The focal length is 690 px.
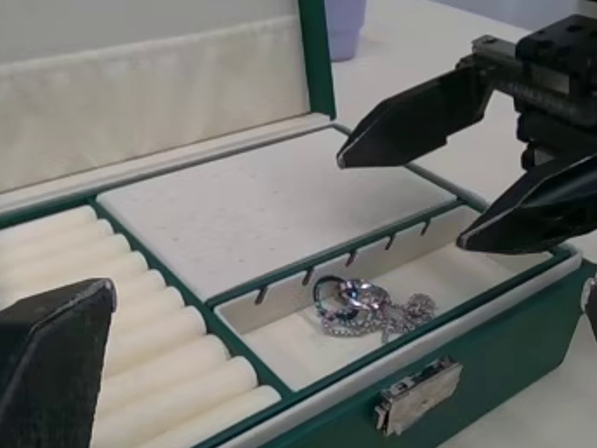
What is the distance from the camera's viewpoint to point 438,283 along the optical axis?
0.914ft

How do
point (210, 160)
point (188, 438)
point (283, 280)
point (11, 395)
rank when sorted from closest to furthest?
point (11, 395) → point (188, 438) → point (283, 280) → point (210, 160)

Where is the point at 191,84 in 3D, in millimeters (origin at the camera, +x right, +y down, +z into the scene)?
(-55, -71, 352)

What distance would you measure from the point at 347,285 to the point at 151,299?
76 millimetres

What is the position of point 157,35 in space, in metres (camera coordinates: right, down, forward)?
(-0.069, -0.091, 0.332)

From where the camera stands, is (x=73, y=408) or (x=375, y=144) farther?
(x=375, y=144)

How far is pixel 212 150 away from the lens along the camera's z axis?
0.346 m

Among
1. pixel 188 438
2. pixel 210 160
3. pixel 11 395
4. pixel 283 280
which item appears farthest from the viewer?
pixel 210 160

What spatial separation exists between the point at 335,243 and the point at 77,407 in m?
0.201

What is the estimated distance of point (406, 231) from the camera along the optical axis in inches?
11.35

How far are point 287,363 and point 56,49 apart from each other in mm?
177

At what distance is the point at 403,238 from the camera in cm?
28.8

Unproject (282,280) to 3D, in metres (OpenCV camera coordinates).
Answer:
(-0.006, 0.021, 0.257)

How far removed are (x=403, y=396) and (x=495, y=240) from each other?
62 millimetres

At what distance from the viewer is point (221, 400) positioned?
207 millimetres

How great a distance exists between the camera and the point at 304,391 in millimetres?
207

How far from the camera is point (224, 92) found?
36.5cm

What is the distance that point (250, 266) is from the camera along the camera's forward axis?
26.7 centimetres

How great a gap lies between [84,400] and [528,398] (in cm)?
25.3

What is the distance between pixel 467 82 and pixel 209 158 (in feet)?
0.425

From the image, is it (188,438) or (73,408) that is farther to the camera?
(188,438)

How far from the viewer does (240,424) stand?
191 mm

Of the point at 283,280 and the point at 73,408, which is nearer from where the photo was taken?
the point at 73,408
